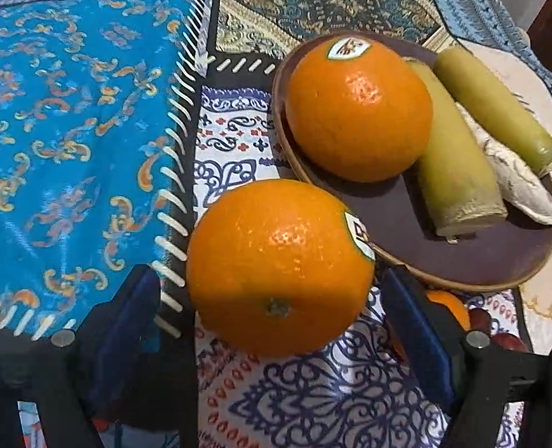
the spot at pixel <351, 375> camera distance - 0.129 m.
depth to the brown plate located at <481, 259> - 0.144 m.
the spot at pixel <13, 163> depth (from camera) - 0.128 m.
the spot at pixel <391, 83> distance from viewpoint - 0.121 m.
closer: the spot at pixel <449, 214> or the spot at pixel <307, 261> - The spot at pixel <307, 261>.
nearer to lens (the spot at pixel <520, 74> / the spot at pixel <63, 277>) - The spot at pixel <63, 277>.
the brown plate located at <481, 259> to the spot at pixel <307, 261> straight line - 0.104 m.
